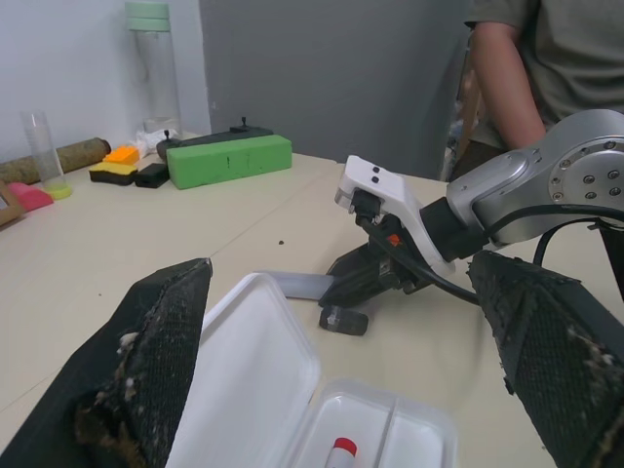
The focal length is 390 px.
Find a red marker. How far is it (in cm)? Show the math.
Position in the image: (343, 452)
Opposite edges: (331, 452), (355, 452)
Size in pixels = 355 - 331 = 24 px
Actual size ~ 1.4 cm
Depth = focal length * actual size / size in pixels = 390 * 1.4 / 24 = 22.8 cm
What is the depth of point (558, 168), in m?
0.220
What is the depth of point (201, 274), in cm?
9.6
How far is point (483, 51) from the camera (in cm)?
72.9
